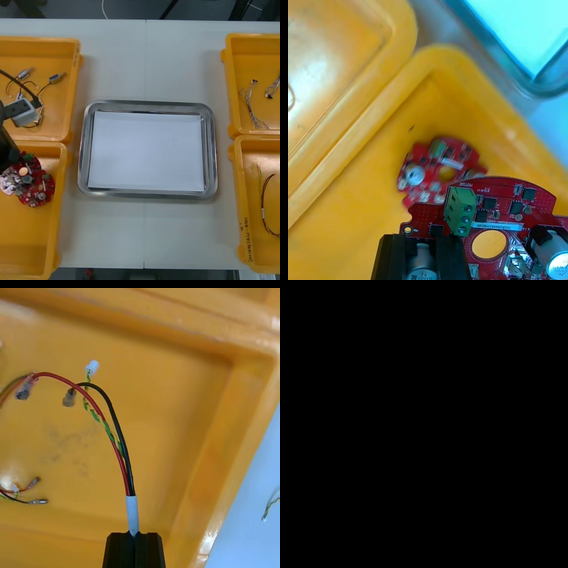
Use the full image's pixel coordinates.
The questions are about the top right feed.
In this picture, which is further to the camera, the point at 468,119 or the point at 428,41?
the point at 468,119

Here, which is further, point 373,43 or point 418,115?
point 418,115

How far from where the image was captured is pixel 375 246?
0.258 m

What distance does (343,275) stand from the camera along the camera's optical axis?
264 millimetres

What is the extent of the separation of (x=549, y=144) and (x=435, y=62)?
17.4 cm

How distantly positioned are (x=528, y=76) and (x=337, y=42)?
6.83 inches

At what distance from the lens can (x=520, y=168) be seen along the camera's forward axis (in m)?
0.258

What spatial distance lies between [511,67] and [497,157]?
3.69 inches

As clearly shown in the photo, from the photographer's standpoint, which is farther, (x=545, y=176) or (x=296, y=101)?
(x=545, y=176)

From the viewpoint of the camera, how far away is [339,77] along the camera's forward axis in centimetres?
19.3

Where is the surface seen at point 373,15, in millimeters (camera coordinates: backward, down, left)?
(-179, -100, 44)

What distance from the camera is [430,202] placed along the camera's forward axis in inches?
9.12

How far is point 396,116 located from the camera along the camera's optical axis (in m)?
0.213

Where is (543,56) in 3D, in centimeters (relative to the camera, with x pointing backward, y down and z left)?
(-21.6, -7.9, -11.0)

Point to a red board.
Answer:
(504, 209)

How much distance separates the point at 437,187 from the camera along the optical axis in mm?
233

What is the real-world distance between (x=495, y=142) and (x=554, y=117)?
6.7cm

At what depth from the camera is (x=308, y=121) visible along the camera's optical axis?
20.1cm
